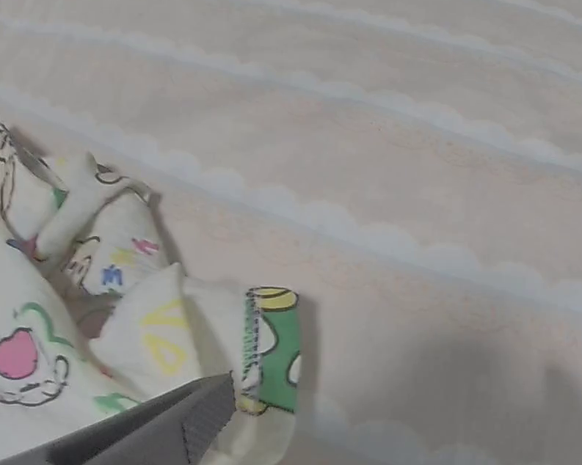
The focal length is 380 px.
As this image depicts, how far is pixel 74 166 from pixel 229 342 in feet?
0.416

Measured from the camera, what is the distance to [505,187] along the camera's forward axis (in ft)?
0.522

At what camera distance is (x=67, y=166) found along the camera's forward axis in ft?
0.627

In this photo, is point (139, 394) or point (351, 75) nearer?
point (139, 394)

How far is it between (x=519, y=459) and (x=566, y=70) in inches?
8.85

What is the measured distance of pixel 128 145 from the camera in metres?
0.215

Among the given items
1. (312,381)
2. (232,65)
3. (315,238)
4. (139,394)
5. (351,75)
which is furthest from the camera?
(232,65)

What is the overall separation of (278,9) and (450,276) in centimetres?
22.7

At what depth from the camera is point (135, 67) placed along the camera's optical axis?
0.252 meters

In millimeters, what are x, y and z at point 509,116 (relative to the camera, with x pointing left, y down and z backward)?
(-118, -63, -178)

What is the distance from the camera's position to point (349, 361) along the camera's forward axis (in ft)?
0.465

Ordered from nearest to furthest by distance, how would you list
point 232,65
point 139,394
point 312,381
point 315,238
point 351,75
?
point 139,394, point 312,381, point 315,238, point 351,75, point 232,65

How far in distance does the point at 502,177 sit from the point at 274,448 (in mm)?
152

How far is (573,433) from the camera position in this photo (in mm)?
108

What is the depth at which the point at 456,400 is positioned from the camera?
126 mm

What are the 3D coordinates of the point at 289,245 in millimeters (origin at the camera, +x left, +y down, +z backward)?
(1, 6, -168)

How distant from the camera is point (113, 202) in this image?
18.1 centimetres

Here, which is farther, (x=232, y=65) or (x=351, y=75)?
(x=232, y=65)

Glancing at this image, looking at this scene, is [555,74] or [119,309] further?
[555,74]

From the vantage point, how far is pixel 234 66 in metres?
0.232

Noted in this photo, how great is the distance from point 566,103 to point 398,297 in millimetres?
156

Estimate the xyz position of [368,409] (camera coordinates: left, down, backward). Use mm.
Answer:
(-26, 65, -132)

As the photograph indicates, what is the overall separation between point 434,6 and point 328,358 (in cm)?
24.6
